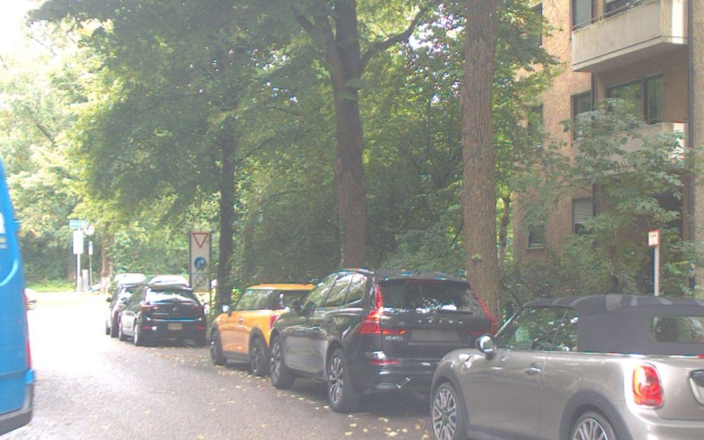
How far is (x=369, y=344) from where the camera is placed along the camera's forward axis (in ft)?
40.9

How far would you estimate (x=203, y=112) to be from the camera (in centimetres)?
3535

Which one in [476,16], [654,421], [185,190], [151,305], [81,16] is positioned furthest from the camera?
[185,190]

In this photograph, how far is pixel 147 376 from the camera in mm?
17240

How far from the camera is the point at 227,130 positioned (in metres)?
31.5

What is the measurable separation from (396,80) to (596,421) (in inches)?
727

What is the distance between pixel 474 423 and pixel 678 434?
2522 millimetres

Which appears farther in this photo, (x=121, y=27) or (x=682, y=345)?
(x=121, y=27)

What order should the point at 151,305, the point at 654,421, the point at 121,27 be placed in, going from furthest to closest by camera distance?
the point at 151,305 > the point at 121,27 > the point at 654,421

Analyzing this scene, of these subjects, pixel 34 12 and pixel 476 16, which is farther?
pixel 34 12

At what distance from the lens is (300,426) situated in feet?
38.0

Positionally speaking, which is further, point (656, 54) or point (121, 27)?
point (656, 54)

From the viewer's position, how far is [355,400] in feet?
42.3

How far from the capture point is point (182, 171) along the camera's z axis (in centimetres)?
3314

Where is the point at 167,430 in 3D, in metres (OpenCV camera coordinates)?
(-1.84, 2.00, 11.03)

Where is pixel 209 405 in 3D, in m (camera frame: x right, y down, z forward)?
(-1.72, 2.13, 13.40)

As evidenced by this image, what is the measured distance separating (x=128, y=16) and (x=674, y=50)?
13.0m

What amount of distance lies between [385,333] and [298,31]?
460 inches

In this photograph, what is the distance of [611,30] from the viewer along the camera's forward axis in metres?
27.9

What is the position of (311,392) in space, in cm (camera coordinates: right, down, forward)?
(-55, 223, 1504)

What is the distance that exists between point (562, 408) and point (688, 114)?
19.2 metres

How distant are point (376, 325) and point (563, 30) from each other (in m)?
20.9

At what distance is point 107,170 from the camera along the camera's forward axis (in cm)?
3390
